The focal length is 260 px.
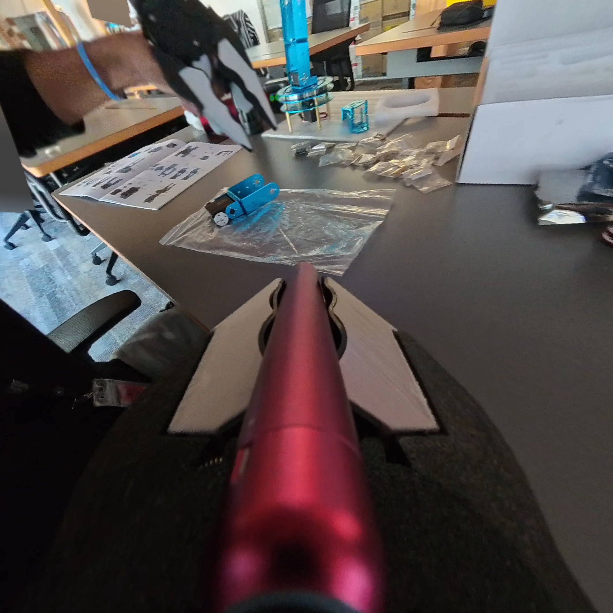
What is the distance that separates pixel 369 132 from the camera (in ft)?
1.650

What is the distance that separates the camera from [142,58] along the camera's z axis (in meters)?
0.312

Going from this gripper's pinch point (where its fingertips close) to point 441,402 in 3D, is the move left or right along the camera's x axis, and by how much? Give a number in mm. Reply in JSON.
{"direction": "right", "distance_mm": 37}

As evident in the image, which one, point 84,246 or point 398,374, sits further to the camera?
point 84,246

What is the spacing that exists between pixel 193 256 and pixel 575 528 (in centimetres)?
41.1

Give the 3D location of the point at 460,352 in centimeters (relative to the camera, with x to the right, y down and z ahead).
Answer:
(11.8, 3.5, 19.8)

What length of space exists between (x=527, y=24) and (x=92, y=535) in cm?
66.8

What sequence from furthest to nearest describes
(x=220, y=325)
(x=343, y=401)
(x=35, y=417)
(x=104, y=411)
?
(x=104, y=411)
(x=35, y=417)
(x=220, y=325)
(x=343, y=401)

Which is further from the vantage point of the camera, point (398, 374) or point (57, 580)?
point (398, 374)

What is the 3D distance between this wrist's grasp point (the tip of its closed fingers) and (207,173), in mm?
523

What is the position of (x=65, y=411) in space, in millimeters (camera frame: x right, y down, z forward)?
(-247, 107, 264)

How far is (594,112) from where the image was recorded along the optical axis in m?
0.245

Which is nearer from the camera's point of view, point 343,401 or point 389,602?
point 389,602

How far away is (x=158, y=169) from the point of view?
0.607 meters

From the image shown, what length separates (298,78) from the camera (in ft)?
1.681

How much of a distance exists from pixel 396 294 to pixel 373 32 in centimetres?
492.3

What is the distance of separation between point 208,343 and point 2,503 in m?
0.251

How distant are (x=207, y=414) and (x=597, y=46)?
0.668 metres

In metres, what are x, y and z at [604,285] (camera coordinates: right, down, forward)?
(0.243, -0.017, 0.210)

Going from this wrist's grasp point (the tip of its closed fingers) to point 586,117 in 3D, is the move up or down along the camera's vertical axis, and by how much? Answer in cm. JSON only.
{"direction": "up", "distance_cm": 16.8}

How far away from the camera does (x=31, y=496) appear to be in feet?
0.671

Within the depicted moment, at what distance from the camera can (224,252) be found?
347 millimetres

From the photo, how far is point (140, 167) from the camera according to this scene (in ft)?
2.077

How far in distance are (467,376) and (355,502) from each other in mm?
177

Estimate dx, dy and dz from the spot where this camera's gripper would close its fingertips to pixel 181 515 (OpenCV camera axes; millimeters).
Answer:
(-21, 52, -107)

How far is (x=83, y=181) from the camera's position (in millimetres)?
683

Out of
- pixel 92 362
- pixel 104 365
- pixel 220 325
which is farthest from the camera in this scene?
pixel 92 362
